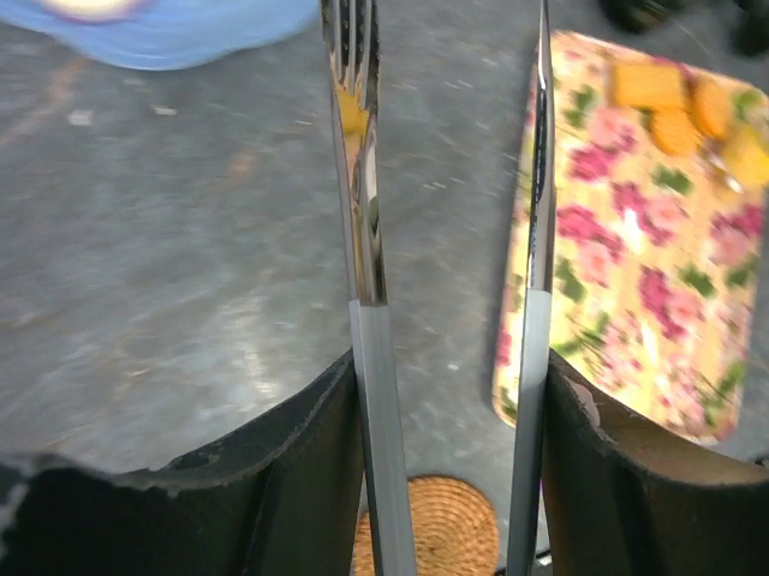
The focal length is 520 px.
Jaw opening for the yellow biscuit at (673, 132) (metres)? Number only.

0.034

Estimate depth: the yellow biscuit at (673, 132). In metres, please. Number only.

0.405

What distance is there between the yellow biscuit at (673, 132) and the tray at (660, 231) (metres)? Number only.

0.077

In this picture, how far from the camera is the tray (metres)? Number only.

0.417

